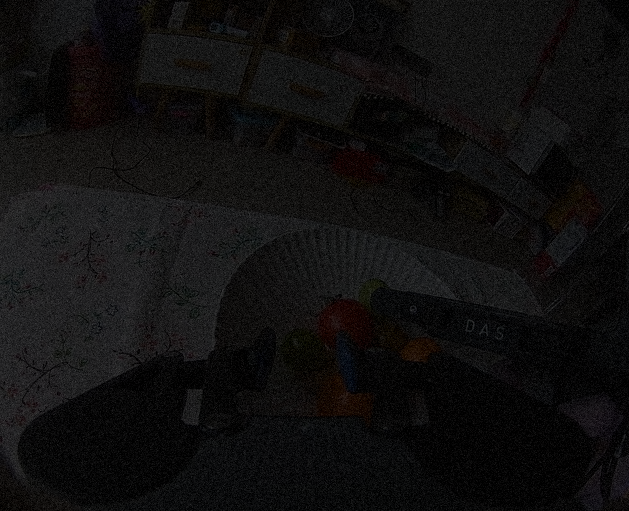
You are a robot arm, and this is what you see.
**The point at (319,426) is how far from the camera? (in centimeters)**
5.6 cm.

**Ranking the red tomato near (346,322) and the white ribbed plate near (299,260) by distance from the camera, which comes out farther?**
The white ribbed plate.

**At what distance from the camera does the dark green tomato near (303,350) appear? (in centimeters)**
16.4 cm.

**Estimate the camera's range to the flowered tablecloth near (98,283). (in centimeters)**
17.5 cm.

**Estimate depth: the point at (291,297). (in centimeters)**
20.3 cm.

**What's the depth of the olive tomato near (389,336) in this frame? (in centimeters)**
20.0 cm.

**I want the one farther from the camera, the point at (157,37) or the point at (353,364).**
The point at (157,37).

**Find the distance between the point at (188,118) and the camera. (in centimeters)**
89.3 cm.

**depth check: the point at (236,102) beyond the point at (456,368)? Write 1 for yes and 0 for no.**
1

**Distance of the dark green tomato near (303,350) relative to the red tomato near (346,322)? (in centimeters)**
3.8 cm.

